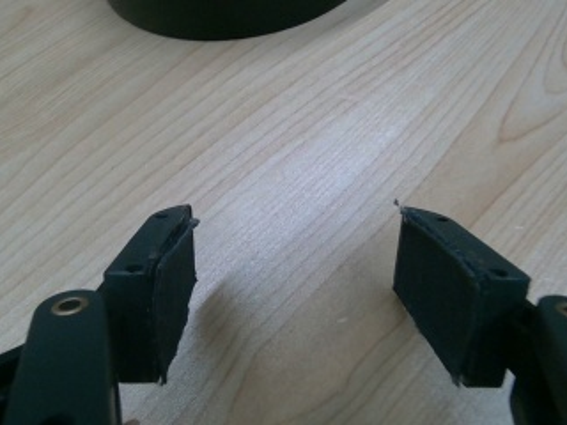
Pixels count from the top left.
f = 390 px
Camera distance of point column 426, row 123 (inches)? 5.6 inches
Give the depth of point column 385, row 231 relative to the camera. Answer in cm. 12.2 centimetres
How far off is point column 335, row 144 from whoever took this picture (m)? 0.140 metres
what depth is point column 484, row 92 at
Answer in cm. 14.8 centimetres
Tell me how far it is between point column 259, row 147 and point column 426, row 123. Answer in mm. 61 millimetres
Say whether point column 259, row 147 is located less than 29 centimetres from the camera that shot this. Yes
